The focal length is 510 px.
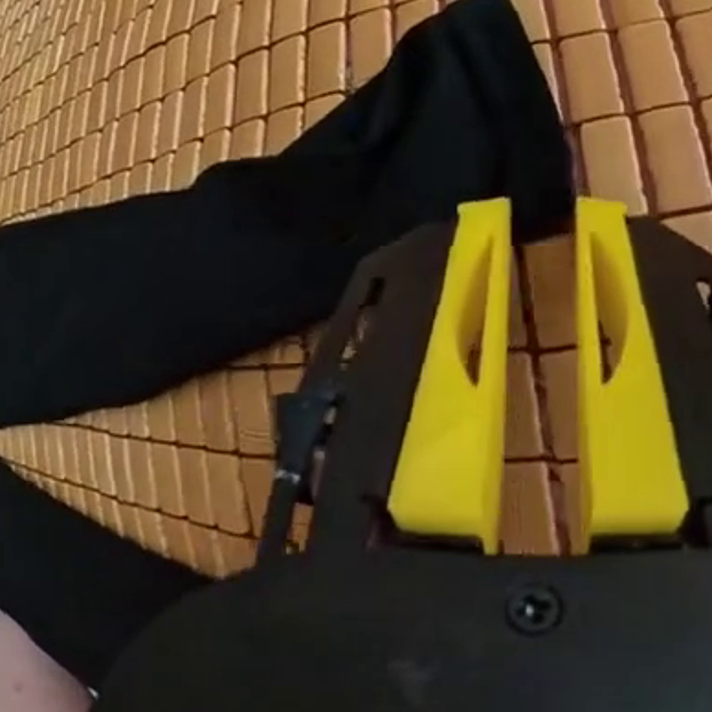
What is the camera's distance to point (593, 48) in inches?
6.04

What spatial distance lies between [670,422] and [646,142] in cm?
13.0

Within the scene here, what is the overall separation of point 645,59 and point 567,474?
15.6cm

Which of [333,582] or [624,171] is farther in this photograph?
[624,171]

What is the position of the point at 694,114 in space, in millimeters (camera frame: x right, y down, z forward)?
(115, -80, 136)

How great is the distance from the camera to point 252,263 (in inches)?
8.98

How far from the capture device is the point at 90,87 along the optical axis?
13.77 inches

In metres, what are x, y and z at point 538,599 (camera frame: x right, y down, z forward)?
(0.017, 0.027, 0.052)

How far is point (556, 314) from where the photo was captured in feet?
0.555

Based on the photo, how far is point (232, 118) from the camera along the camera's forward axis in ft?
0.843

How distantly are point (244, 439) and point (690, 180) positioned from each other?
0.221 meters

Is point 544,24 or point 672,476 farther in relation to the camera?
point 544,24

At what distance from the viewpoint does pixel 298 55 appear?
0.230 m

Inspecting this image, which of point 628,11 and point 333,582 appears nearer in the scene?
point 333,582

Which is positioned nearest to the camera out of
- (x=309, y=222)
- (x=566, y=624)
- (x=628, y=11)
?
(x=566, y=624)

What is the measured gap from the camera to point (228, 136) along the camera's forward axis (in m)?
0.256

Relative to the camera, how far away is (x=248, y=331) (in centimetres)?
23.7

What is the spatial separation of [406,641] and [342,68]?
228 millimetres

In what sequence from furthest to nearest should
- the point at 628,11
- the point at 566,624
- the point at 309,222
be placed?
the point at 309,222 > the point at 628,11 > the point at 566,624

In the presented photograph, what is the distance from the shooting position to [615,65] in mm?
150

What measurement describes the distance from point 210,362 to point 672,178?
21.8cm

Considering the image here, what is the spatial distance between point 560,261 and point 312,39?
0.542 feet

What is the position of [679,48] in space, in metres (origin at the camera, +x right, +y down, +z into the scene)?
(0.113, -0.108, 0.136)
